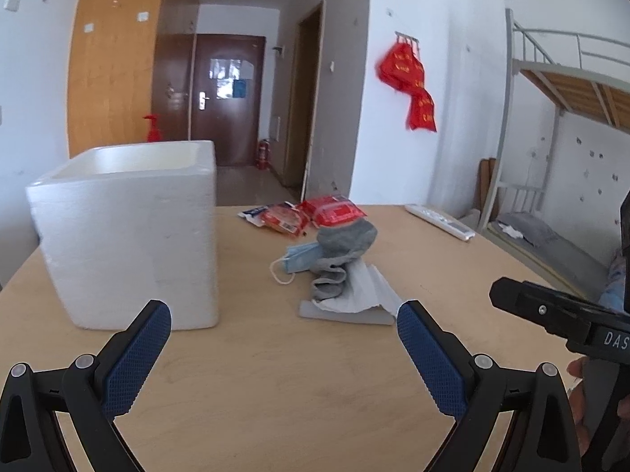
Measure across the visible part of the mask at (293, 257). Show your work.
Real span ≈ 3.8 cm
Endpoints: (287, 248), (303, 271)
Span in pixels = √((303 - 287)² + (271 - 248)²) = 28 px
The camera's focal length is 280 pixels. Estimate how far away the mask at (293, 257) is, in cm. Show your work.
Distance = focal length × real span / span in pixels = 280 × 3.8 / 28 = 38.0 cm
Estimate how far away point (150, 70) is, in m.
1.267
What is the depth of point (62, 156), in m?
1.230
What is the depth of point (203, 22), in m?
3.082
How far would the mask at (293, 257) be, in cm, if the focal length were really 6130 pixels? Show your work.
Distance = focal length × real span / span in pixels = 6130 × 3.8 / 28 = 831.9 cm
